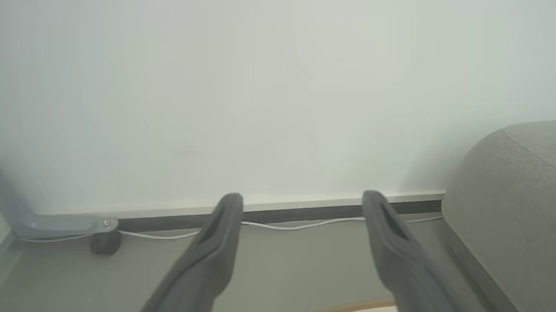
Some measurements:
Input: depth check: the spot at pixel x=470, y=162 beyond the spot at pixel x=526, y=207? Write 1 for yes and 0 for no.
Output: 1
Input: How far is it from the spot at pixel x=93, y=209 over to the spot at pixel x=470, y=162? Report lengths in m. No need to be exact. Reply in plain English.
Output: They're about 0.85 m apart.
Input: Tell me the distance between the spot at pixel x=229, y=154 and the spot at pixel x=526, y=207. Report lengths in m. No need to be exact. Reply in plain English.
Output: Estimated: 0.57 m.
Input: In this photo, does the spot at pixel x=43, y=225 lie less than 1.2 m from the point the shot was taken from? Write 1 for yes and 0 for no.
Output: 1
Input: Say the depth of the spot at pixel x=270, y=301. Report lengths in m. No need to be exact. Reply in plain English.
Output: I'd estimate 0.59 m.
Input: For this image, is the spot at pixel x=328, y=94 less than 0.8 m away from the camera? Write 1 for yes and 0 for no.
Output: 1
